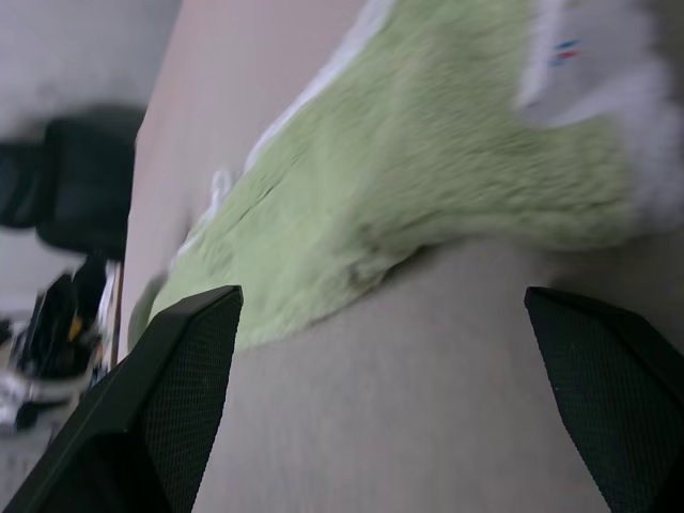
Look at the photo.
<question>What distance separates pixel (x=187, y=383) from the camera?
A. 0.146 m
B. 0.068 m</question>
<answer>B</answer>
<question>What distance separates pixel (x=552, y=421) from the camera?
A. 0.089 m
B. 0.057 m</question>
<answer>A</answer>
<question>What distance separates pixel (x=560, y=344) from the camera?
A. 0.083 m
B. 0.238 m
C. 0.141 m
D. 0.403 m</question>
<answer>A</answer>
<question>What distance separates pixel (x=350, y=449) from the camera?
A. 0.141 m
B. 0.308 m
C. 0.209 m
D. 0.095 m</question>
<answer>A</answer>
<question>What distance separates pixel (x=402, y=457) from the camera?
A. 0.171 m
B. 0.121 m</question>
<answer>B</answer>
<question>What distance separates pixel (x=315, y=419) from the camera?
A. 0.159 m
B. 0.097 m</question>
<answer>A</answer>
